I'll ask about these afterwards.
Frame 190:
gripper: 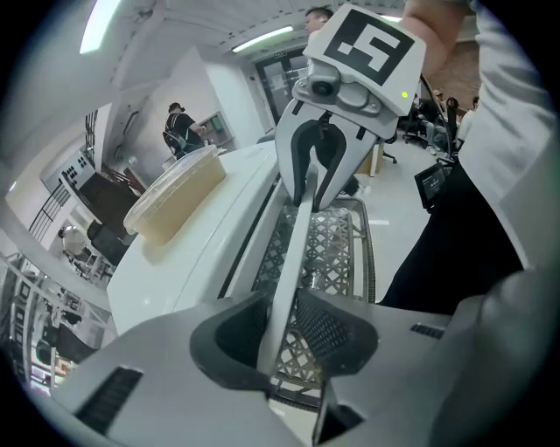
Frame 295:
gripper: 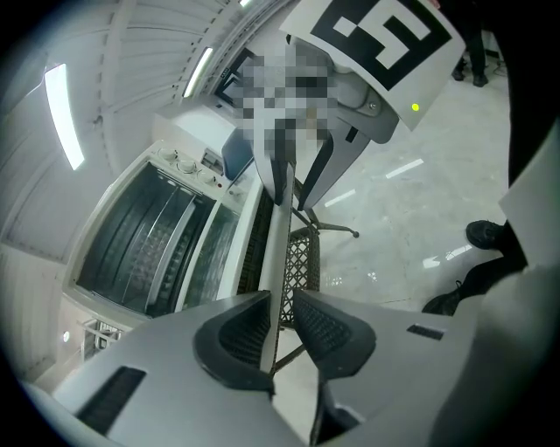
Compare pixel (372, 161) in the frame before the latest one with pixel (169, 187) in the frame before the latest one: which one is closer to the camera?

pixel (169, 187) in the frame before the latest one

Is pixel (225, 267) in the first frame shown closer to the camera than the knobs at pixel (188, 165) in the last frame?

yes

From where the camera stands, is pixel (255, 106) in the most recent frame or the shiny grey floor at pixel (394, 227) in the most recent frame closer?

pixel (255, 106) in the most recent frame

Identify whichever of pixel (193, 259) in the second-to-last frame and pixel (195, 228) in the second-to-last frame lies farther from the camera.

pixel (195, 228) in the second-to-last frame

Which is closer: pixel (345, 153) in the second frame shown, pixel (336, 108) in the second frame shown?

pixel (336, 108) in the second frame shown

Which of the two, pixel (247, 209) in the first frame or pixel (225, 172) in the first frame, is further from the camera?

pixel (225, 172) in the first frame

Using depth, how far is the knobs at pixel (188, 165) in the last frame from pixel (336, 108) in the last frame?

354 millimetres

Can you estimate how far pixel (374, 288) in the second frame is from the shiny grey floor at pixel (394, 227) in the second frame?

295 millimetres

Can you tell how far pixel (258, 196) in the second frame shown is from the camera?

155 millimetres

